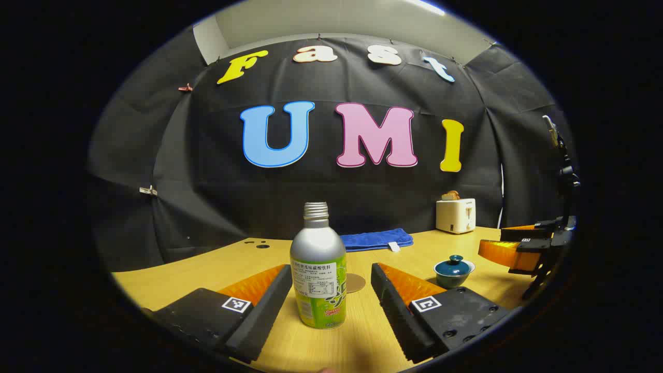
### Depth to the spot at pixel (371, 97), please. Give it in cm. No need to be exact.
56

### Depth to the spot at pixel (321, 156), please. Give it in cm. No need to be exact.
59

### Depth to the spot at pixel (422, 138), please. Give it in cm. No need to be exact.
59

### Depth to the spot at pixel (314, 79), please. Give it in cm. No need to be exact.
55

